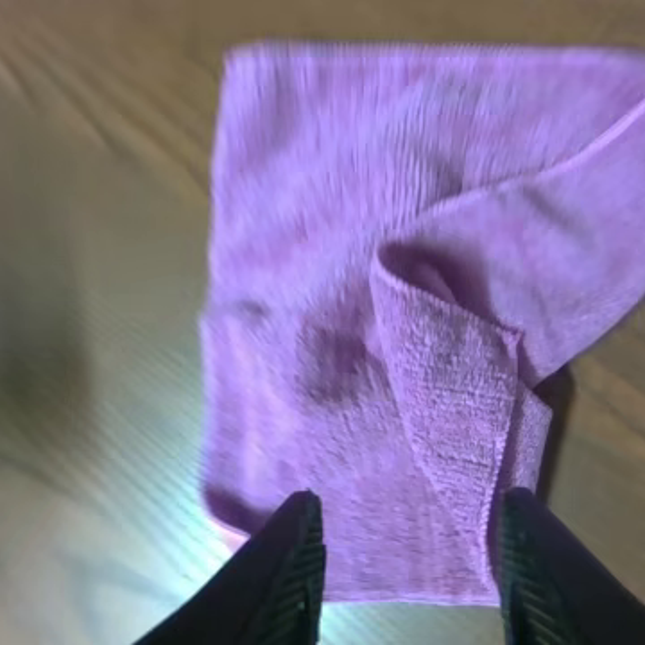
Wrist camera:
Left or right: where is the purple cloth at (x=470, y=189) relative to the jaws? Right
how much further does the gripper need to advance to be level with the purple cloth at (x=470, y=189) 0.200 meters
